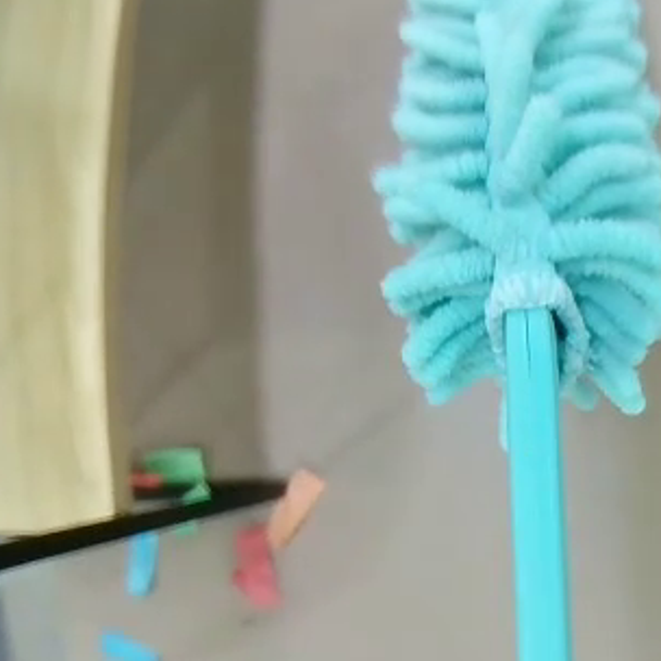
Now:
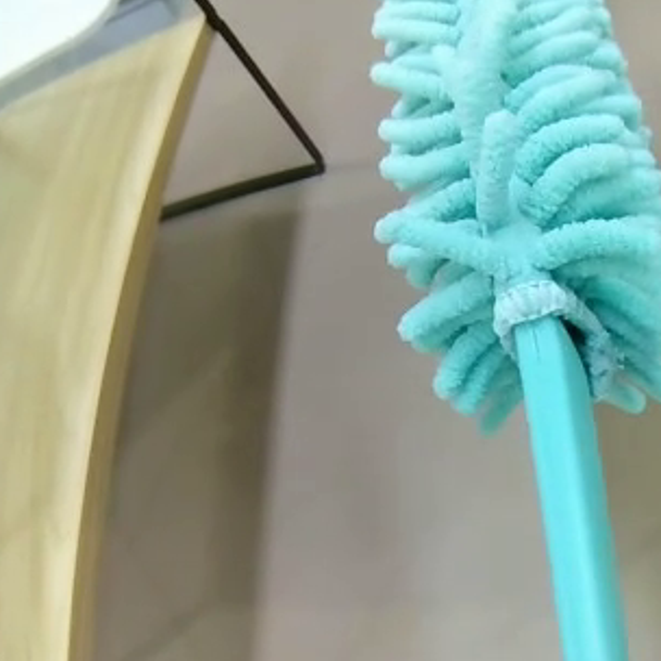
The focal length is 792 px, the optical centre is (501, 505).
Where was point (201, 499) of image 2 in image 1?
[192, 243]
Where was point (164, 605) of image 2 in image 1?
[167, 348]
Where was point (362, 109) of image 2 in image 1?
out of view
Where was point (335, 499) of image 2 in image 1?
[325, 231]
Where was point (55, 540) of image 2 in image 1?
[79, 317]
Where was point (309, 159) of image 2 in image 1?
out of view
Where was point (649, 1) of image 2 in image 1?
out of view
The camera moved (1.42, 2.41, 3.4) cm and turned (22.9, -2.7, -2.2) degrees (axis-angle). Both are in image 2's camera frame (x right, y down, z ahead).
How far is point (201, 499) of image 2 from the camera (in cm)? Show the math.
Match in image 1: (192, 243)
Lens distortion: too large to triangulate
Depth ≈ 46.8 cm
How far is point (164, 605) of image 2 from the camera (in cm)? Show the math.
Match in image 1: (167, 348)
Lens distortion: too large to triangulate
Depth ≈ 45.6 cm
